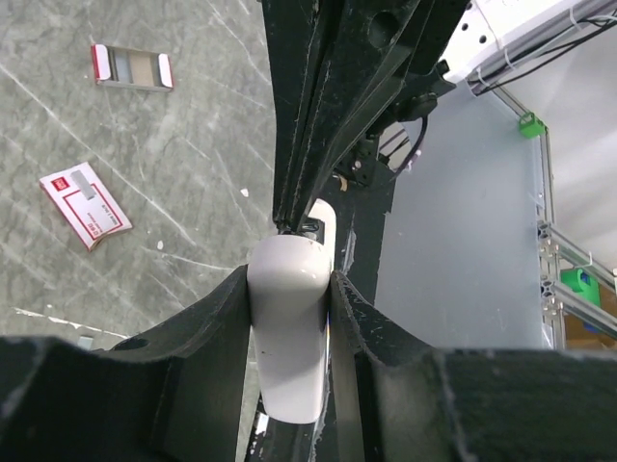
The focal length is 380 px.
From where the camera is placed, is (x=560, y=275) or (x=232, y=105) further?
(x=560, y=275)

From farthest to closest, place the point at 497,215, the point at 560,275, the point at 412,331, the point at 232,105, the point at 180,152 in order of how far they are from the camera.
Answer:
the point at 560,275 > the point at 497,215 > the point at 412,331 > the point at 232,105 > the point at 180,152

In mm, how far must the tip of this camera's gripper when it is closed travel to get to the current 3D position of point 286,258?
24

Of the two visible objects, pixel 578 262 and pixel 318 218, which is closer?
pixel 318 218

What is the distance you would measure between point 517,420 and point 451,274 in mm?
561

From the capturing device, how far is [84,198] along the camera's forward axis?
1.014 ft

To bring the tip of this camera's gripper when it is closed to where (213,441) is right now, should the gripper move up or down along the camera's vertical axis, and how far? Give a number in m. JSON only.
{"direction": "down", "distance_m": 0.030}

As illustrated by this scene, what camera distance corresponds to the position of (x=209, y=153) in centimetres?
39.5

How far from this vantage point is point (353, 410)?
70 mm

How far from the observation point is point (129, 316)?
0.316 m

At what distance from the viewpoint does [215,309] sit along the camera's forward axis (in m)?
0.100

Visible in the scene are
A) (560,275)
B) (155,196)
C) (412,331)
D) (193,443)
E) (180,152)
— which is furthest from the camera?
(560,275)

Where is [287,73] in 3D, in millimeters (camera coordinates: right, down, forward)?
(-6, -47, 111)

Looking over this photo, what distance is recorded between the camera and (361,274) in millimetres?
456

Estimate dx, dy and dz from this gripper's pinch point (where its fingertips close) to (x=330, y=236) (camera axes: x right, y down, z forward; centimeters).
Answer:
(1.6, -1.6, 1.2)

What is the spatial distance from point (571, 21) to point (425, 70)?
0.597 meters

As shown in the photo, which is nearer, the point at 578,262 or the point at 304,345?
the point at 304,345

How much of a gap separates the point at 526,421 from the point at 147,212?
1.173ft

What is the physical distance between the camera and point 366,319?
9.4 cm

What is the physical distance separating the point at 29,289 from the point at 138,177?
0.417 ft

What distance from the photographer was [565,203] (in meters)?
1.204

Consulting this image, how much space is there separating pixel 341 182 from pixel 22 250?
13.19 inches

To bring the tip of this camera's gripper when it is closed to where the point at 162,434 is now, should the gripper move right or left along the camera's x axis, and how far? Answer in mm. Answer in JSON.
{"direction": "left", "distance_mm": 18}

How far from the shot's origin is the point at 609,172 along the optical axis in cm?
105.4

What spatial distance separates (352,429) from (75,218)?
306 millimetres

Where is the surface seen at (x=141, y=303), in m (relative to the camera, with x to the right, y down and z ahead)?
(-0.143, 0.061, 0.323)

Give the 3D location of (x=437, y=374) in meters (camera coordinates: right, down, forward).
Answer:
(0.012, 0.013, 0.035)
